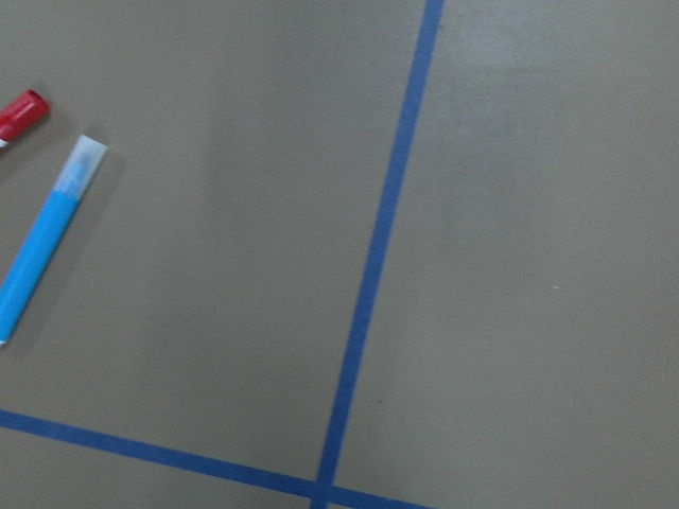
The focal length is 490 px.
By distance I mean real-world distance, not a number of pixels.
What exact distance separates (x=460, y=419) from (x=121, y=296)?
0.215 meters

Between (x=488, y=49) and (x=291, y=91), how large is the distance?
0.121 metres

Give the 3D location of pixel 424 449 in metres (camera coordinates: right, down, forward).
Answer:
(0.050, 0.115, 0.287)

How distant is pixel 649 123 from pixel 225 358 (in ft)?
0.947

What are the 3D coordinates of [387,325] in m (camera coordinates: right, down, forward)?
(0.029, 0.043, 0.290)

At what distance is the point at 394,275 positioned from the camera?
29.1cm

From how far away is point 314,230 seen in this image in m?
0.293

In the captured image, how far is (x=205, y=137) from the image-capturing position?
0.974 feet

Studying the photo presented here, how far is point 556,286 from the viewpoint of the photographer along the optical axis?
0.288 meters

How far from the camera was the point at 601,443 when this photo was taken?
0.932 feet

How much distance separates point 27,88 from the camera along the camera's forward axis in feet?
0.987

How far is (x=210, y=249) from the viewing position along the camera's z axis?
29.4cm

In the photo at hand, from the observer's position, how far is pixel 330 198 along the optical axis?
0.294 meters

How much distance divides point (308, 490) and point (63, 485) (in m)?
0.144

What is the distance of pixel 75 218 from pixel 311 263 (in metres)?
0.146

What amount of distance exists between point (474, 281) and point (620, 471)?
138 mm

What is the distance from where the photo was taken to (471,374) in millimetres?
288

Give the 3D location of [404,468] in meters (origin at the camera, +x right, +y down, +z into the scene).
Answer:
(0.038, 0.126, 0.286)
